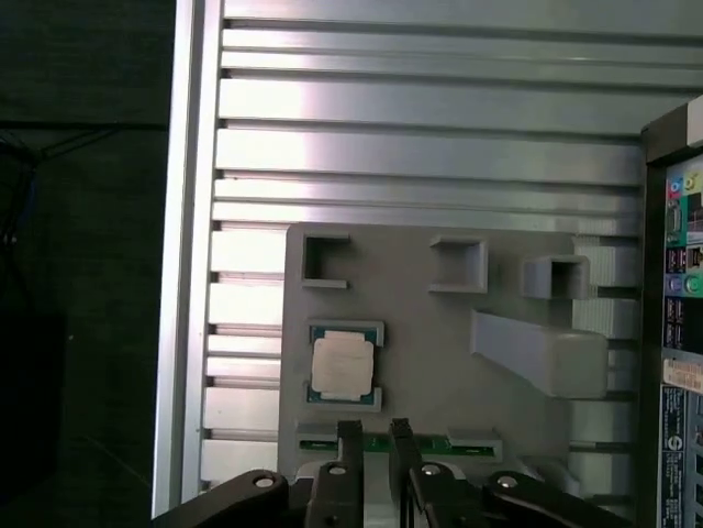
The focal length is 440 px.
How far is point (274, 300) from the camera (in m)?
0.336
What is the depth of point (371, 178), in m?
0.339
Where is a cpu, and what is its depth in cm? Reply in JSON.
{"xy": [345, 366], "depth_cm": 31.2}
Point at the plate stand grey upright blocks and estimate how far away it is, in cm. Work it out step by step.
Pixel: (544, 355)
Edge pixels: (532, 386), (543, 327)
Size in pixels = √((543 − 532)² + (386 − 327)²) = 60 px
Real size ≈ 2.8 cm
Distance from the camera = focal length × real size / size in pixels = 440 × 2.8 / 60 = 20.5 cm
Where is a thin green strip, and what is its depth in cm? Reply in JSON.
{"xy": [439, 446], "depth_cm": 30.9}
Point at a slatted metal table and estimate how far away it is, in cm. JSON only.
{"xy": [419, 154], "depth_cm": 33.8}
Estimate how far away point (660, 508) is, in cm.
31.5
